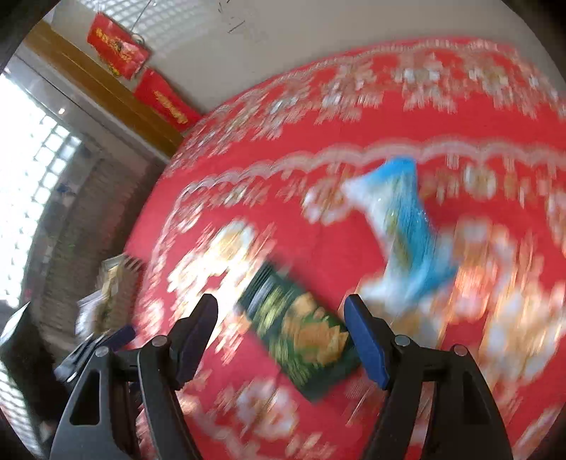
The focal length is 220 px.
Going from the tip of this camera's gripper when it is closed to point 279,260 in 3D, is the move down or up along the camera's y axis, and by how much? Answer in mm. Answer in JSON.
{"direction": "up", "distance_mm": 20}

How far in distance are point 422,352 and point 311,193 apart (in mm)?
145

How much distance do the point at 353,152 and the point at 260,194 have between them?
10.0 cm

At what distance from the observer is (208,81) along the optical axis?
1.449ft

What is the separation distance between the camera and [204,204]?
0.903ft

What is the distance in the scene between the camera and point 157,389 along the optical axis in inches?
1.82

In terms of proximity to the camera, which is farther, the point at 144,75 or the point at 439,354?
the point at 144,75

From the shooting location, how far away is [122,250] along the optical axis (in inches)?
23.48

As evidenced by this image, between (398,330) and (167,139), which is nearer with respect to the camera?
(398,330)

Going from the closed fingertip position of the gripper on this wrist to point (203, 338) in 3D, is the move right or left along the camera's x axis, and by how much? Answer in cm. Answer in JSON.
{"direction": "left", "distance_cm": 3.6}

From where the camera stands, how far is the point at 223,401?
13.5cm

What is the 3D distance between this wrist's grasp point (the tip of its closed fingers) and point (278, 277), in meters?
0.025

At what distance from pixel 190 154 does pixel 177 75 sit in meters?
0.284

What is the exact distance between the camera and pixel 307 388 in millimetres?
108

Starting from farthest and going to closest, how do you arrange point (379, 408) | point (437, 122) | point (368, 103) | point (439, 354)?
point (368, 103) > point (437, 122) > point (379, 408) > point (439, 354)

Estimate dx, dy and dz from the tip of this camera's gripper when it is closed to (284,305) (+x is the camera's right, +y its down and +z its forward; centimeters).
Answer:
(0.1, 0.5, 0.4)

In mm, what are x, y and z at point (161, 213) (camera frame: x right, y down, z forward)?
(-227, -49, 369)

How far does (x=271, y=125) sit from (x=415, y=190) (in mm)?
232

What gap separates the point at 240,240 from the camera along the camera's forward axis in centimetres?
20.2

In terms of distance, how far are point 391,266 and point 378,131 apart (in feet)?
0.432

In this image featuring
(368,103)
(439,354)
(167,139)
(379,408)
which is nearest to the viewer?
(439,354)

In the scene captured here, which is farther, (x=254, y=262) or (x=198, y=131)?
(x=198, y=131)

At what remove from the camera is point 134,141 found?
0.580 meters

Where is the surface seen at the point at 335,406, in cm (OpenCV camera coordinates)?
(3.2, 9.7, 9.7)

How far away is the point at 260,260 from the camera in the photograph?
17.7 centimetres

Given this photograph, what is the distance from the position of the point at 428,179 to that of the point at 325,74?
26.8 centimetres

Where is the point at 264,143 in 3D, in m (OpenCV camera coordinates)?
(-0.021, -0.123, 0.260)
